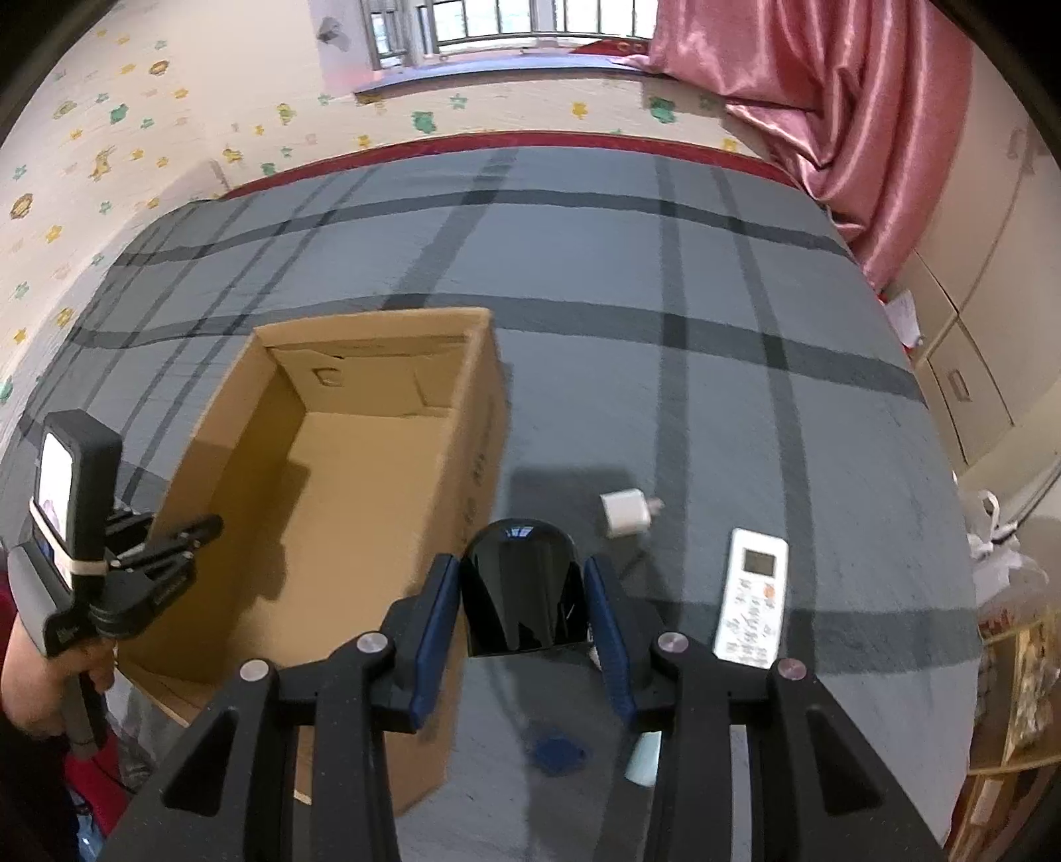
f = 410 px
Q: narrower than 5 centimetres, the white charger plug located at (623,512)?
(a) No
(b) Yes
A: b
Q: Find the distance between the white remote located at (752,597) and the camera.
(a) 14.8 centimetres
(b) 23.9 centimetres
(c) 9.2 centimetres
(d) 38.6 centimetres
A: b
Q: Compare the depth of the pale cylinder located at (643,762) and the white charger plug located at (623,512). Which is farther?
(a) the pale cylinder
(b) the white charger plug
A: b
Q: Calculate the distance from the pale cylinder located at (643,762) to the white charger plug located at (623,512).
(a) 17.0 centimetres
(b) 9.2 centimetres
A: a
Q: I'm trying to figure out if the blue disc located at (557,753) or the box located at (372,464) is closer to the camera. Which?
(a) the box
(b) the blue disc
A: b
